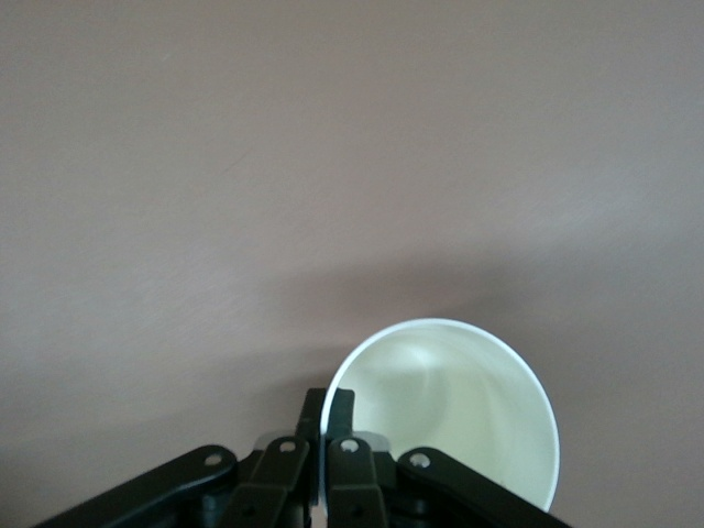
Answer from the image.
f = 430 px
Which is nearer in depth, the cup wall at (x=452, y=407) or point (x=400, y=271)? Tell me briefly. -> That's the cup wall at (x=452, y=407).
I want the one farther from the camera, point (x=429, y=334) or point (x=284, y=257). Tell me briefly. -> Probably point (x=284, y=257).
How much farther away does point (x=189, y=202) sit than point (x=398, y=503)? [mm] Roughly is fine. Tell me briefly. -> 130 millimeters farther.
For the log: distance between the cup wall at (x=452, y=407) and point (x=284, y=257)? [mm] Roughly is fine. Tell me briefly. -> 119 millimeters
